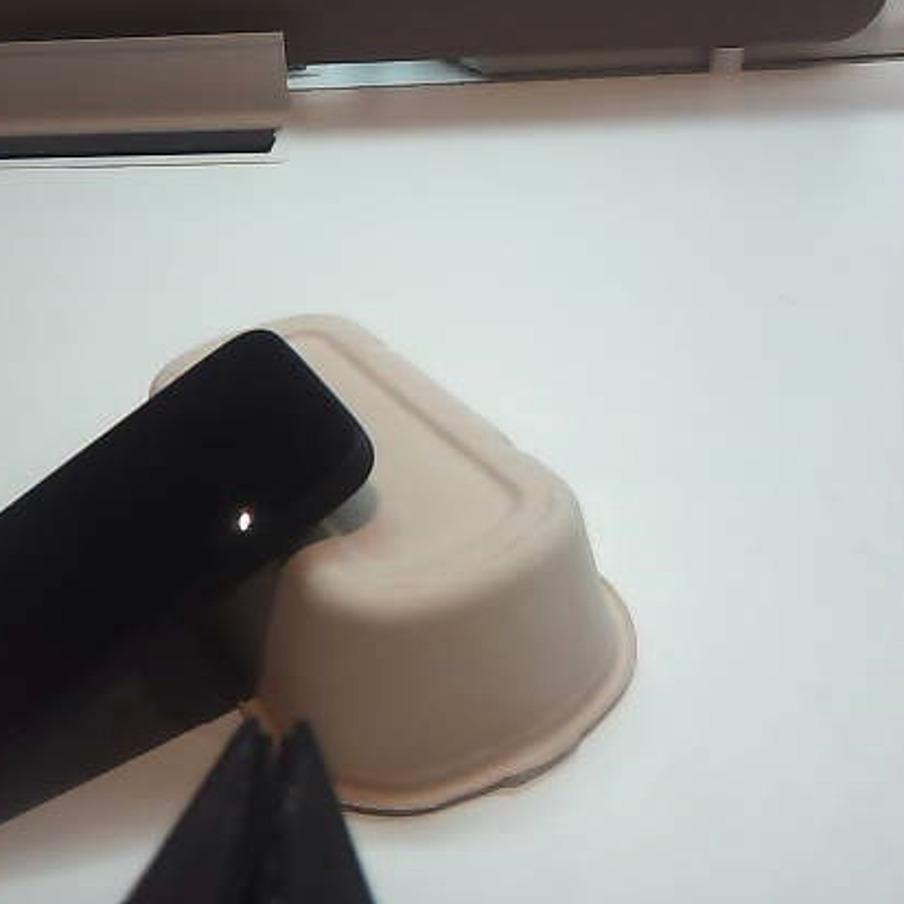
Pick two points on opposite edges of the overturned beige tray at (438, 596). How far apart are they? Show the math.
Actual size ≈ 11.9 cm
Edges: (442, 806), (454, 396)
Size in pixels = √((454 - 442)² + (806 - 396)²) = 410 px
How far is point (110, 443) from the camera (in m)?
0.293
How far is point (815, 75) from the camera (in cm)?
72.1
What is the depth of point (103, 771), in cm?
26.3
